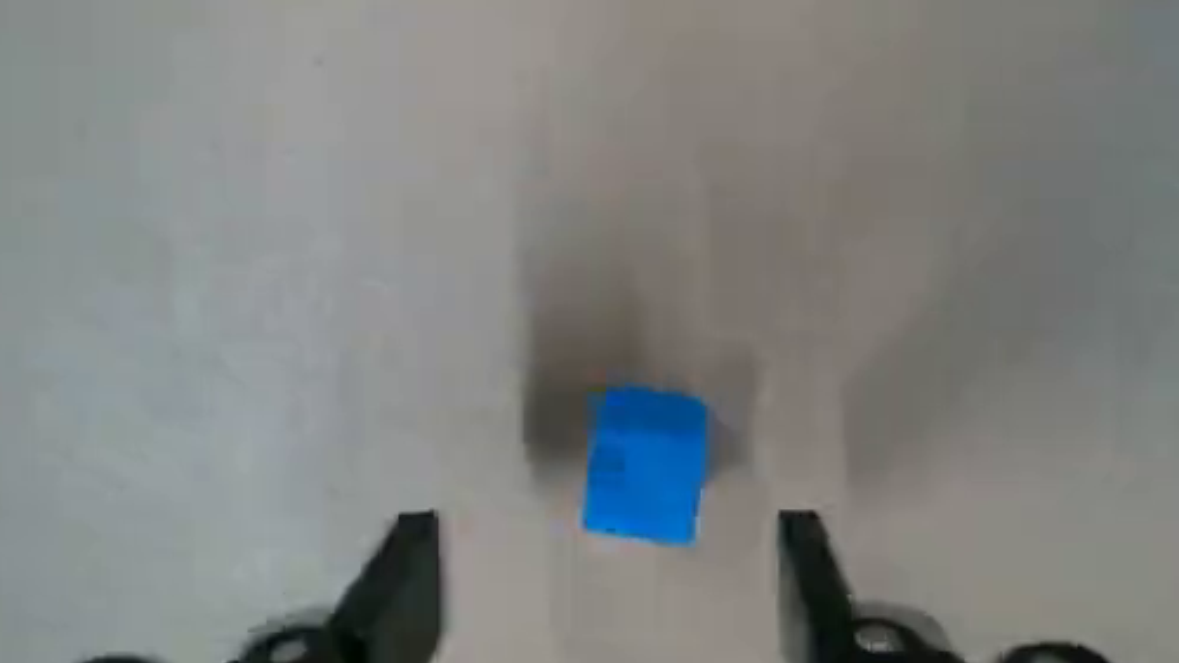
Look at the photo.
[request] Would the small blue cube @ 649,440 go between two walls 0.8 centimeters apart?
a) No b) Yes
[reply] a) No
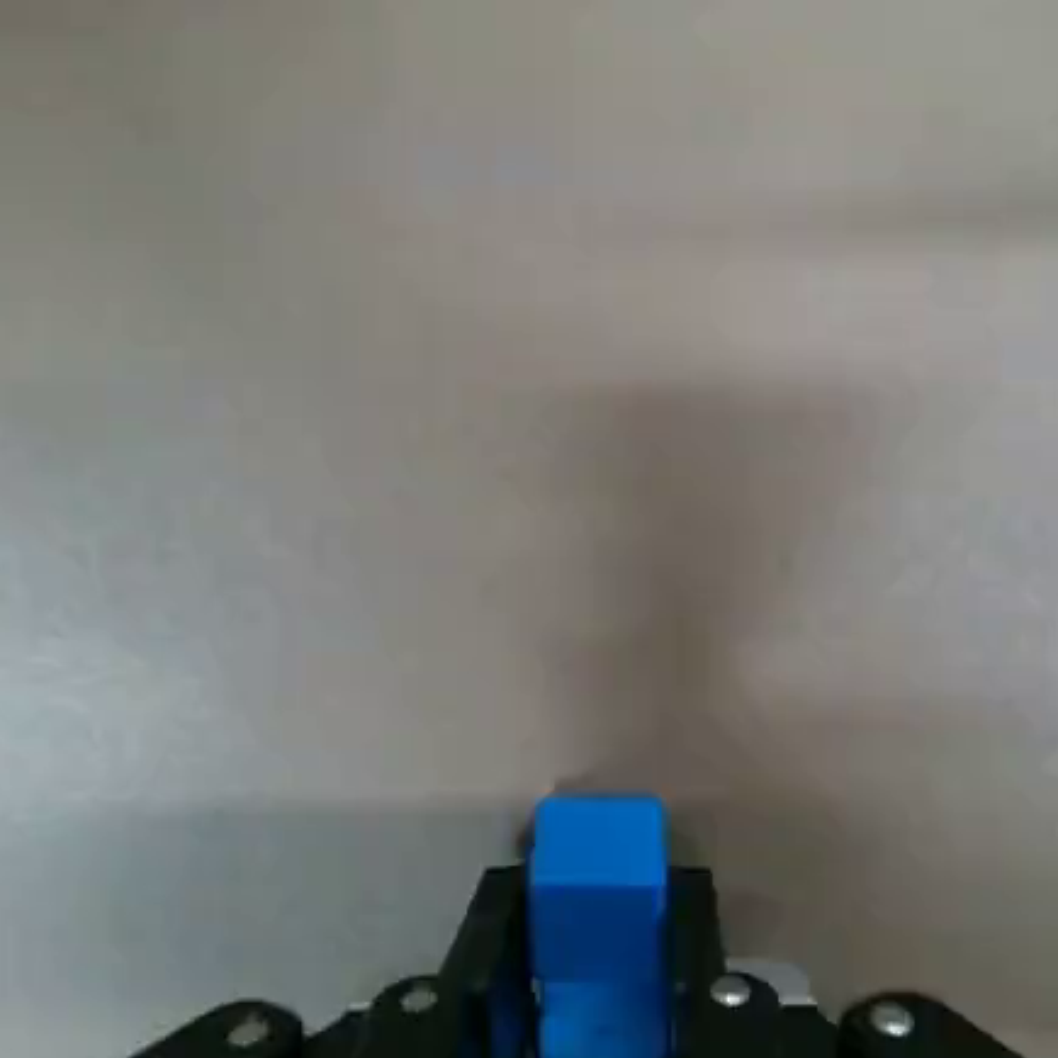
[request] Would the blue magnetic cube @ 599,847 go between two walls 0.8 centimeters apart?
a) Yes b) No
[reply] b) No
